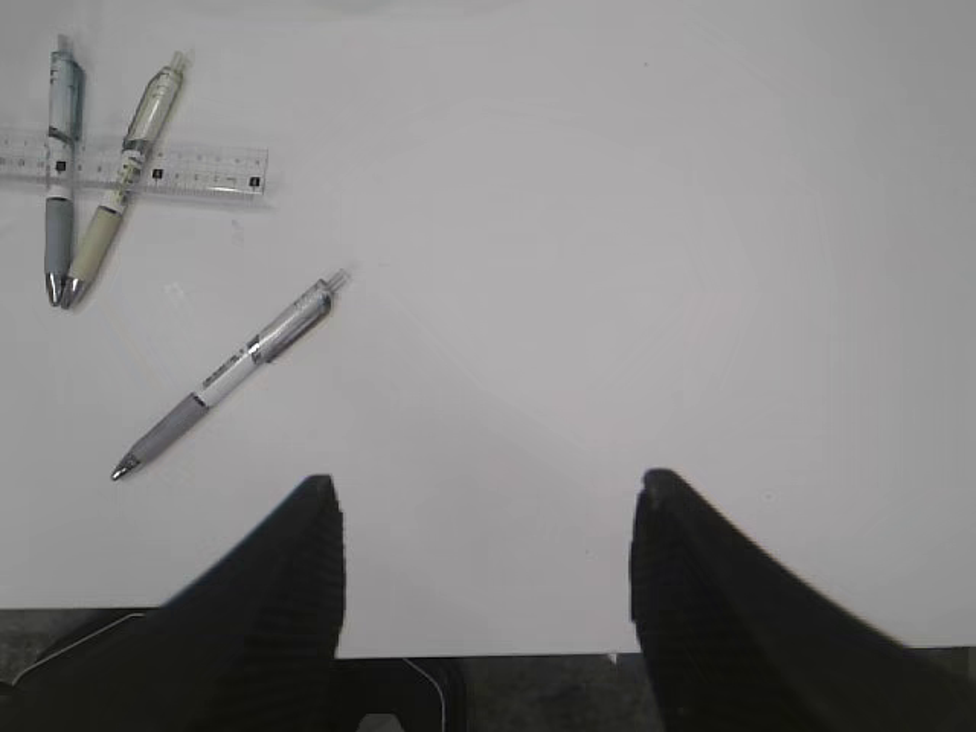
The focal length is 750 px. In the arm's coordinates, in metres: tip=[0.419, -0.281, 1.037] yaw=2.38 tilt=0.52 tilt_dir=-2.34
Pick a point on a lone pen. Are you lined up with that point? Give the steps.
Lone pen: pixel (231, 374)
Going straight down, the gripper lands at: (470, 435)
Error right in the image ≈ -0.119 m
Error up in the image ≈ 0.030 m
Image right, in the arm's axes = (cos(yaw), sin(yaw)) = (cos(2.38), sin(2.38)) = (-0.724, 0.690)
Image up, in the arm's axes = (-sin(yaw), cos(yaw)) = (-0.690, -0.724)
Move = error right × image right + error up × image up = -0.119 × (-0.724, 0.690) + 0.030 × (-0.690, -0.724) = (0.065, -0.104) m
Goal = tip + move = (0.419, -0.281) + (0.065, -0.104) = (0.484, -0.385) m
Length of the move = √(0.065² + (-0.104)²) = 0.123 m
Lined up (within 0.02 m)? 0.123 ≥ 0.02, so no
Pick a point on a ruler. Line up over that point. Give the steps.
Ruler: pixel (200, 166)
Going straight down, the gripper lands at: (470, 435)
Error right in the image ≈ -0.140 m
Error up in the image ≈ 0.140 m
Image right, in the arm's axes = (cos(yaw), sin(yaw)) = (cos(2.38), sin(2.38)) = (-0.724, 0.690)
Image up, in the arm's axes = (-sin(yaw), cos(yaw)) = (-0.690, -0.724)
Move = error right × image right + error up × image up = -0.140 × (-0.724, 0.690) + 0.140 × (-0.690, -0.724) = (0.005, -0.198) m
Goal = tip + move = (0.419, -0.281) + (0.005, -0.198) = (0.424, -0.479) m
Length of the move = √(0.005² + (-0.198)²) = 0.198 m
Lined up before moving (within 0.02 m)? 0.198 ≥ 0.02, so no
